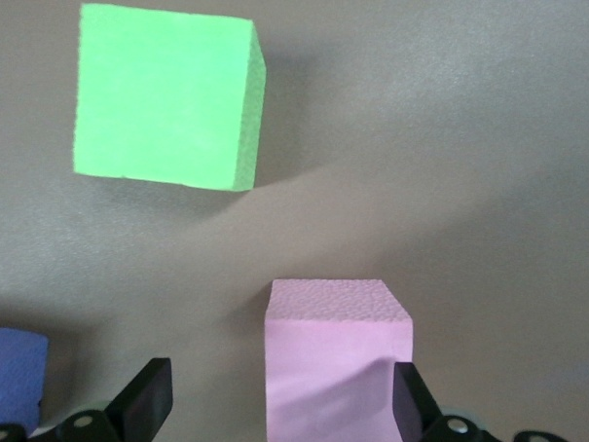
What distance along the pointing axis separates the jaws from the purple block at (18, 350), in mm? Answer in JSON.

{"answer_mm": 23}

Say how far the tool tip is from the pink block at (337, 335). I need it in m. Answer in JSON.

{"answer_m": 0.036}

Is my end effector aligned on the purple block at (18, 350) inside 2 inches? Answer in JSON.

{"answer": false}

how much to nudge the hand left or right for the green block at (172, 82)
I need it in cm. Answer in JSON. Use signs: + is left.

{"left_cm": 3.7}

